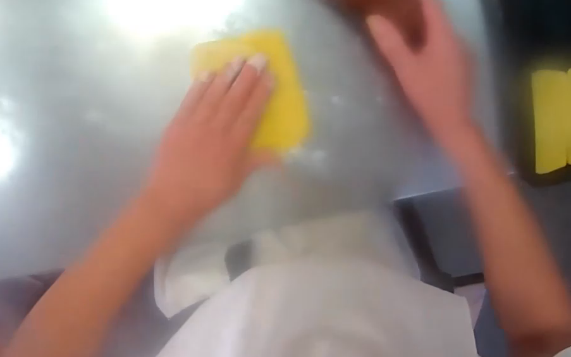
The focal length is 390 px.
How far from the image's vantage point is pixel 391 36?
0.332m

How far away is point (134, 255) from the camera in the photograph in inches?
13.00

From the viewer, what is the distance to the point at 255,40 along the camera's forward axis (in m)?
0.379

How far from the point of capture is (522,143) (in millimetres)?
425

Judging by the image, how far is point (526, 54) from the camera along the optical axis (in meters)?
0.409

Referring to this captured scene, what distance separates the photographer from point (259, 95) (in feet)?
1.249

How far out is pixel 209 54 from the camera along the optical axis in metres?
0.369
